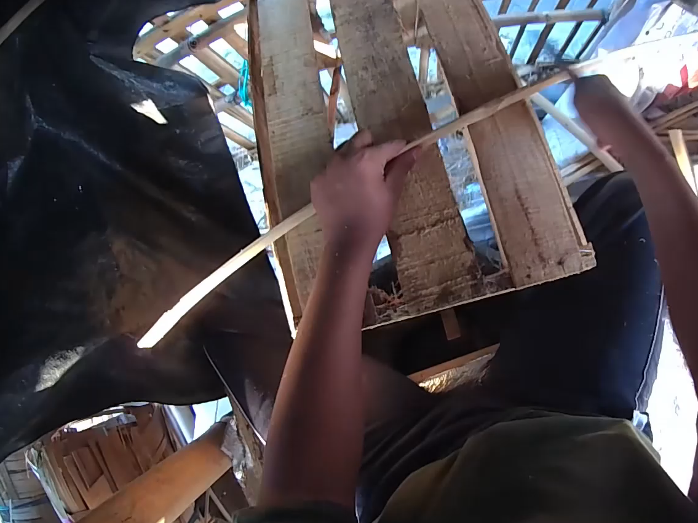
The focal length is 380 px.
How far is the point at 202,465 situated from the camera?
1.707 ft

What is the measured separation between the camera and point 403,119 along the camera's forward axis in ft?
1.375

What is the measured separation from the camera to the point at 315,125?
440mm

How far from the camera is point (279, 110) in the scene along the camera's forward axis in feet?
1.471

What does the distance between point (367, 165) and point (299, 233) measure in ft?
0.385

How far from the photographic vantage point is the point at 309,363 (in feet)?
1.044

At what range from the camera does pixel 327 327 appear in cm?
33.2

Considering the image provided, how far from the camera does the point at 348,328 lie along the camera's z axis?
1.106ft

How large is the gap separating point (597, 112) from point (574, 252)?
0.526 ft

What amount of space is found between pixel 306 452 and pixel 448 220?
27.2 centimetres

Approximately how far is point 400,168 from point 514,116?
0.159 m

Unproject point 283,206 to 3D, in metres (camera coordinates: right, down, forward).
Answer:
(-0.076, -0.063, 0.427)

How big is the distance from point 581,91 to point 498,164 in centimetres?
13.3

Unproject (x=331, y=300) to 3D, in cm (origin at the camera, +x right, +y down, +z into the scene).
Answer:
(-1.6, 3.5, 34.0)

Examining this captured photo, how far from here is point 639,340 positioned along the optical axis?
0.363m

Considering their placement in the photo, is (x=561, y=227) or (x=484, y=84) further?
(x=484, y=84)

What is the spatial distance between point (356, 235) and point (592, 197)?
408 mm

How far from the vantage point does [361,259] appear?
14.01 inches

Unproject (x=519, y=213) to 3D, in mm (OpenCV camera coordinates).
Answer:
(183, -54, 377)
